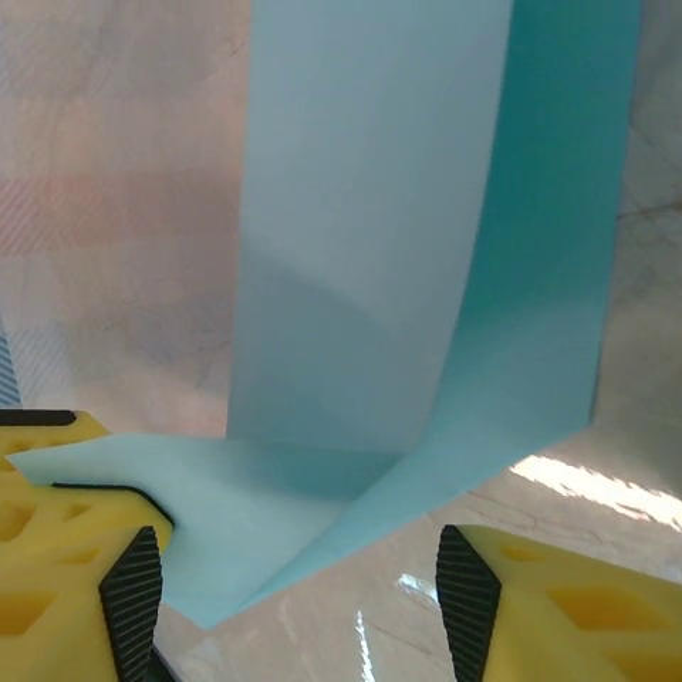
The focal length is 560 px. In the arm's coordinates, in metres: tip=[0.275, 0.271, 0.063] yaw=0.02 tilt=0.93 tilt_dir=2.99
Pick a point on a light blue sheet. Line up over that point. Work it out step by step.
Light blue sheet: pixel (517, 380)
Going straight down, the gripper lands at: (481, 457)
Offset right in the picture ≈ 0.006 m
Offset up in the picture ≈ 0.020 m
Picture right, in the arm's axes = (cos(yaw), sin(yaw)) = (cos(0.02), sin(0.02)) = (1.000, 0.020)
Picture up, in the arm's axes = (-sin(yaw), cos(yaw)) = (-0.020, 1.000)
Move = offset right * picture right + offset up * picture up = 0.006 * (1.000, 0.020) + 0.020 * (-0.020, 1.000) = (0.006, 0.020) m
Target = tip + move = (0.275, 0.271) + (0.006, 0.020) = (0.281, 0.291) m
Distance to move = sqrt(0.006^2 + 0.020^2) = 0.021 m
Lined up already (within 0.02 m)? 0.021 >= 0.02, so no
